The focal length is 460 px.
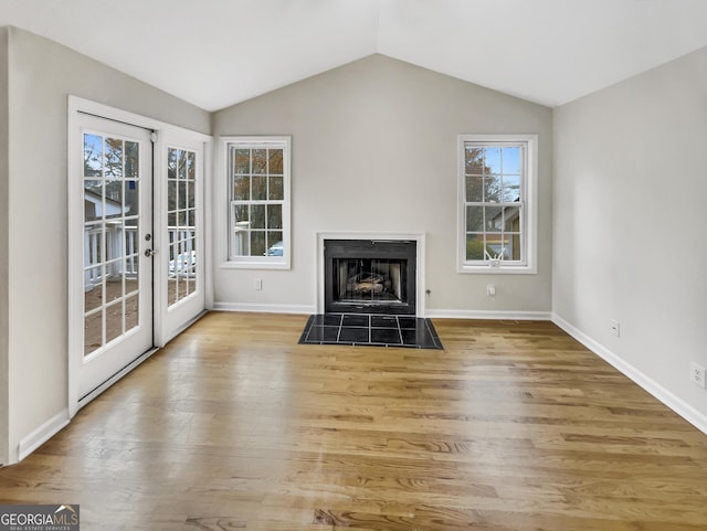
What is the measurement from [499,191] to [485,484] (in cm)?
362

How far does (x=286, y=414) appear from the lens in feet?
9.26

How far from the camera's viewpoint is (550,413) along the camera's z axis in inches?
112

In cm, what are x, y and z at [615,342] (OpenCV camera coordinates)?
(209, 62, 365)

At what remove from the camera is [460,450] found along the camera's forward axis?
7.94ft

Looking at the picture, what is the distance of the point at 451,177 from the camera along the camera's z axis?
499 centimetres

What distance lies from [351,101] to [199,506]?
4.20m

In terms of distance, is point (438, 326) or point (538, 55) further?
point (438, 326)

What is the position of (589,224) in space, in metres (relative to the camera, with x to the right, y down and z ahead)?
(2.10, -0.36, 4.07)

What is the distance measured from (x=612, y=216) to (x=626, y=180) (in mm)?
328

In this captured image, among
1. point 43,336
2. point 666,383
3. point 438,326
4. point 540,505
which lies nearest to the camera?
point 540,505

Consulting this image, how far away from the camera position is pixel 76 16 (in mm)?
2412

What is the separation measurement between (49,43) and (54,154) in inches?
23.0

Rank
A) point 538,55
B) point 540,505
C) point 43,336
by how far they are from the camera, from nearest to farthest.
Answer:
point 540,505
point 43,336
point 538,55

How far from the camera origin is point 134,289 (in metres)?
3.70

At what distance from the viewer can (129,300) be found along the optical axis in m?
3.65

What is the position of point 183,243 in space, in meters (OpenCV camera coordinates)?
(-1.71, -0.22, 4.60)

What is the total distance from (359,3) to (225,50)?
1.12 meters

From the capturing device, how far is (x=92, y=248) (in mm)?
3066

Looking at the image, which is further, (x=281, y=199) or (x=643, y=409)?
(x=281, y=199)

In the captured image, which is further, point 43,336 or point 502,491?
point 43,336

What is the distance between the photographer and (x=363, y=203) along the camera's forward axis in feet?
16.7

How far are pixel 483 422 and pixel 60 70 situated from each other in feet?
10.4
